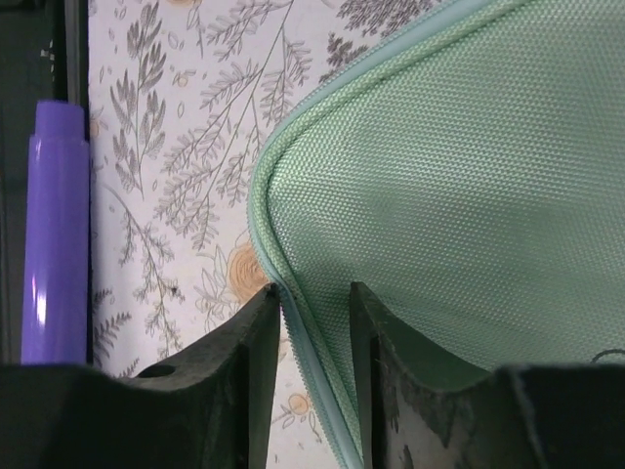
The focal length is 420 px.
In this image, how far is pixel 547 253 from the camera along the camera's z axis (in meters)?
0.142

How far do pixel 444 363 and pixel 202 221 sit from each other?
199mm

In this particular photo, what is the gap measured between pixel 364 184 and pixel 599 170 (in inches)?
2.95

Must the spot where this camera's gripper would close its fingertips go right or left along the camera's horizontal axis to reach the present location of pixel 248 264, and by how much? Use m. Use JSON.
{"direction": "left", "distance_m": 0.038}

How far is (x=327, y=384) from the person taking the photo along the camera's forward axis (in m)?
0.152

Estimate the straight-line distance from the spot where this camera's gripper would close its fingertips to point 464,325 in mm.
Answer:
55

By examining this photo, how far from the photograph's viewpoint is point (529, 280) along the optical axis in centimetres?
14.4

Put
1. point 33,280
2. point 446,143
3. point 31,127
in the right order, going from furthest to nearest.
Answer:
point 31,127 → point 33,280 → point 446,143

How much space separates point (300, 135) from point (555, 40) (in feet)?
0.263

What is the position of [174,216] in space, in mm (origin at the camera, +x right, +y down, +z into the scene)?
(-83, -11, 255)

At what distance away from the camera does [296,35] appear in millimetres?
231

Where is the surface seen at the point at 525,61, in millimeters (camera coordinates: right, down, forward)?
(63, -51, 124)

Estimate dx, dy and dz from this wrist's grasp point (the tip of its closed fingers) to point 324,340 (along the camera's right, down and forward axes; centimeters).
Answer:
(0.3, 1.9, 0.5)

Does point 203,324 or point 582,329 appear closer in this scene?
point 582,329

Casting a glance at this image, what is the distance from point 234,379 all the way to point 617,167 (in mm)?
135

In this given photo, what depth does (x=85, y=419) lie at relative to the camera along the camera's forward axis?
3.2 centimetres

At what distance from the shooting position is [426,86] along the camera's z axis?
132 mm

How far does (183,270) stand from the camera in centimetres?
25.7

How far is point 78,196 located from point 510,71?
0.239 meters

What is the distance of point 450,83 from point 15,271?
0.293 metres

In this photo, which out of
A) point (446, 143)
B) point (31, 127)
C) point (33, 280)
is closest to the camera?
point (446, 143)

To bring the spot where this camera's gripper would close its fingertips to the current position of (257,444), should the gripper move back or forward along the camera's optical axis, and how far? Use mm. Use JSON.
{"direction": "back", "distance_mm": 67}

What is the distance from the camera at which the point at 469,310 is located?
0.149 meters

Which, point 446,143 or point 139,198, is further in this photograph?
point 139,198

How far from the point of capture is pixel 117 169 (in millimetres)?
260

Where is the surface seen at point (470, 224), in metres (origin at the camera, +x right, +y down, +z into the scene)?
(0.053, -0.003, 0.142)

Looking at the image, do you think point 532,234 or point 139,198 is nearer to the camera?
point 532,234
